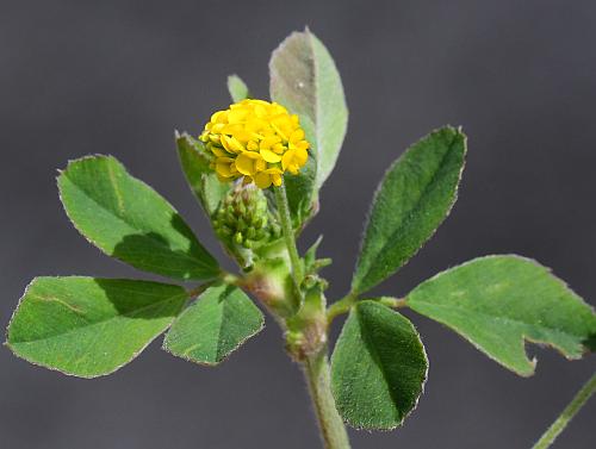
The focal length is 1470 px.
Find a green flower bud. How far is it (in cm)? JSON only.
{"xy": [246, 219], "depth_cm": 8.6}
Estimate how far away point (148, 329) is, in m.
0.09
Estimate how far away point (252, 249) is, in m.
0.09
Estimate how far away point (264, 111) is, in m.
0.08
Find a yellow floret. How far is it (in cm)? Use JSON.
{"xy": [255, 143], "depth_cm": 8.3}
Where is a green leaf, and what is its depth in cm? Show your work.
Location: (89, 322)
Endpoints: (8, 336), (180, 307)
Size in the image = √((180 − 8)² + (336 − 307)²) = 174 px
True size ≈ 1.0 cm
Depth = focal length × true size / size in the image = 1470 × 1.0 / 174 = 8.4 cm
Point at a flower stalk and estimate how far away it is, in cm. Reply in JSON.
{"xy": [289, 234], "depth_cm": 8.4}
